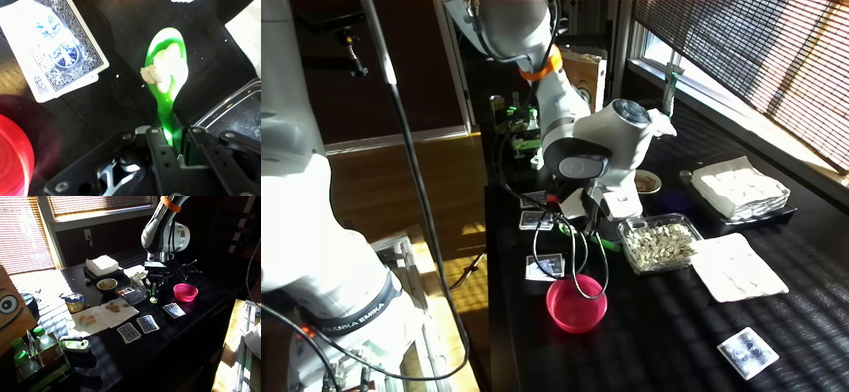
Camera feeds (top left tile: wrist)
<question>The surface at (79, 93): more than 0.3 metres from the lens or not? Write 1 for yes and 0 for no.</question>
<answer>0</answer>
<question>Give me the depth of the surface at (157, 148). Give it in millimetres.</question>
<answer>101 millimetres</answer>
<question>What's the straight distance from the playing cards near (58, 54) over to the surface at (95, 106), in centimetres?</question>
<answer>6.1 centimetres</answer>
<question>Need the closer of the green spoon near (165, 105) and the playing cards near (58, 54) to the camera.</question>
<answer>the green spoon</answer>
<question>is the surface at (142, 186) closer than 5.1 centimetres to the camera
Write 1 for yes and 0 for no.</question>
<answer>0</answer>
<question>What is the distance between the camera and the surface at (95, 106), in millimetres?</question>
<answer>204 millimetres</answer>
